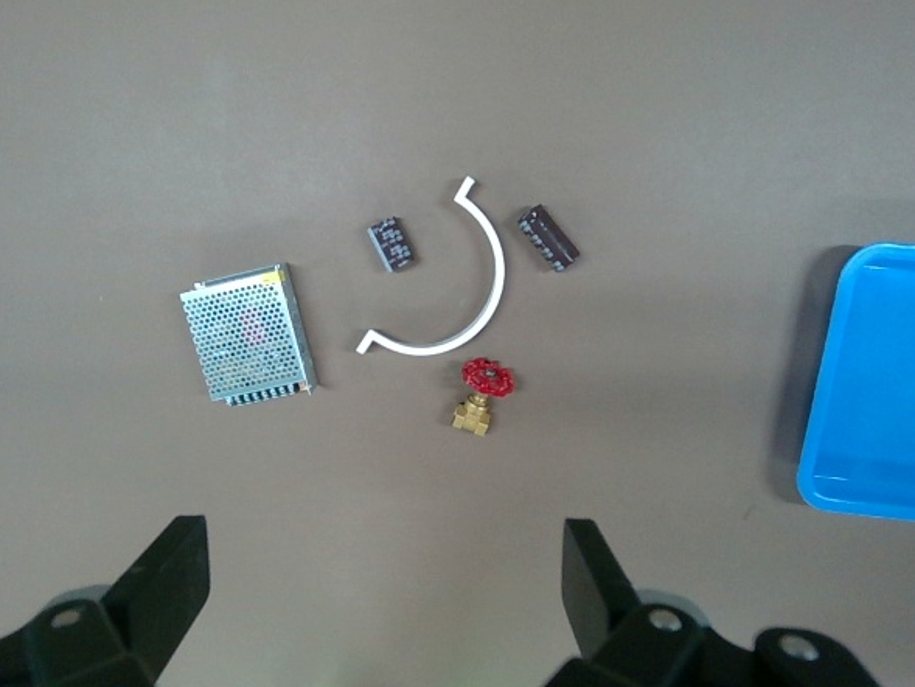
- how far left right up down to get on the white curved clamp
- right 2.1 inches / up 0.6 inches
- sideways move needed to align with the red valve?
- right 2.7 inches
- Along the tool's pointing axis, how far past the tip is the white curved clamp?
- 16.5 inches
- How far ahead of the fingertips, in the direction they point, is the red valve?
- 16.2 inches
